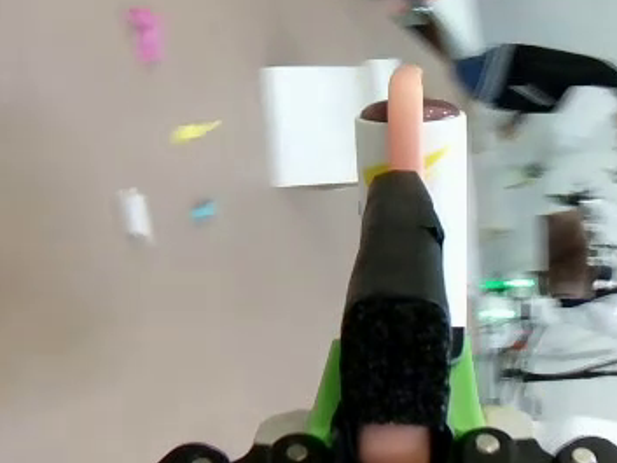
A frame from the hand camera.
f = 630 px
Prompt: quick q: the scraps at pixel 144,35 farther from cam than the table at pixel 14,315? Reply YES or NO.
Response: YES

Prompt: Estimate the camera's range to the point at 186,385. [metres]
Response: Around 0.394 metres

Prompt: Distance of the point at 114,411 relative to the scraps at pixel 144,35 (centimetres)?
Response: Around 22.3 centimetres

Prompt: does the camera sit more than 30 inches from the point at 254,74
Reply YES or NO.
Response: NO

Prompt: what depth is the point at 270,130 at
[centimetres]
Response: Around 52.0 centimetres

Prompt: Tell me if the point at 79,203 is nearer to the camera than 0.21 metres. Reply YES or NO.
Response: NO

